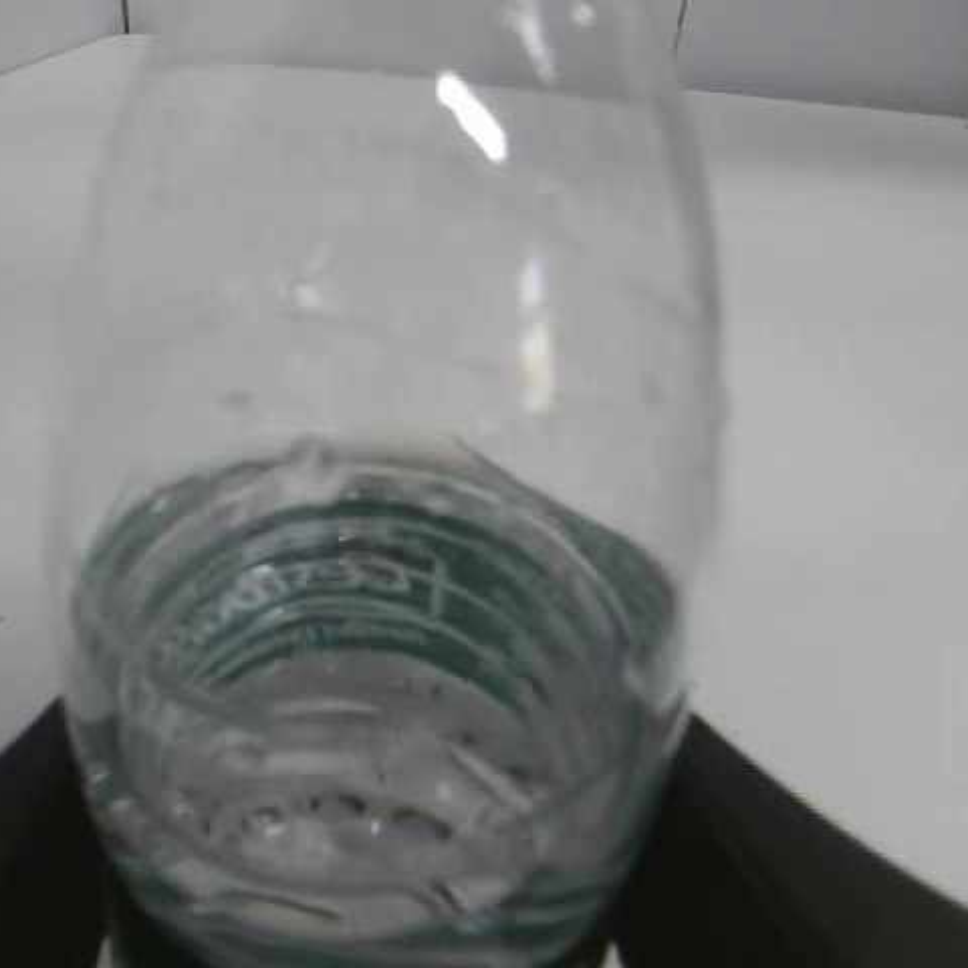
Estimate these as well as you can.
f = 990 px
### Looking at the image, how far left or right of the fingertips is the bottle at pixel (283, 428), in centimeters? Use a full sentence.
To be in line with the bottle at pixel (283, 428), the fingertips should slide 2.0 cm to the left.

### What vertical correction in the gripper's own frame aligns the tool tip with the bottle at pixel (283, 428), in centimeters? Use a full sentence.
The up/down move of the end effector in its own frame that lines it up with the bottle at pixel (283, 428) is 2.2 cm down.

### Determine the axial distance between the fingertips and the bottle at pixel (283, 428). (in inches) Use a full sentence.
Depth-wise, along the approach, the bottle at pixel (283, 428) lies in front of the fingers by 6.8 in.

